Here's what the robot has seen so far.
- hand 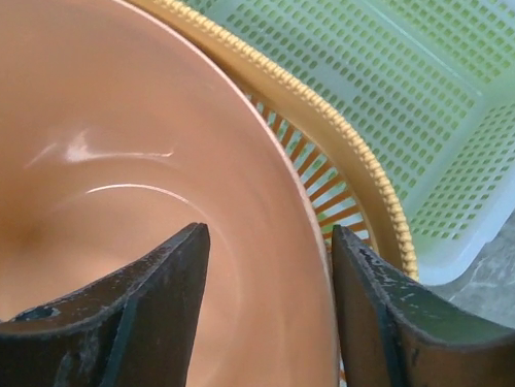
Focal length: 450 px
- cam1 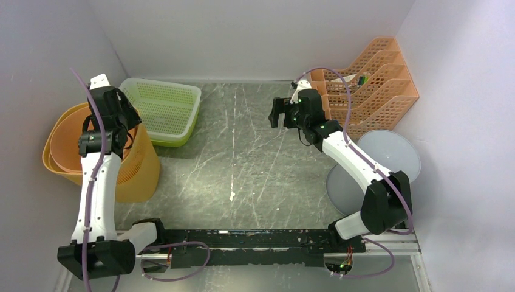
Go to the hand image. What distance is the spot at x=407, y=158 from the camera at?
43.5 cm
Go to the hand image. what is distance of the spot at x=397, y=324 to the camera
7.0 cm
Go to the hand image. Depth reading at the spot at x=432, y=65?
45.1 cm
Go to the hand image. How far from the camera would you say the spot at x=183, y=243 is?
12.2 cm
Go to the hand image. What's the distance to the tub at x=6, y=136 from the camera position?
19.3 cm
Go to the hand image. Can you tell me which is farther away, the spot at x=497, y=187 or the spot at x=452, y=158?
The spot at x=452, y=158
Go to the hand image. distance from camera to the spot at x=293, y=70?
44.5 cm
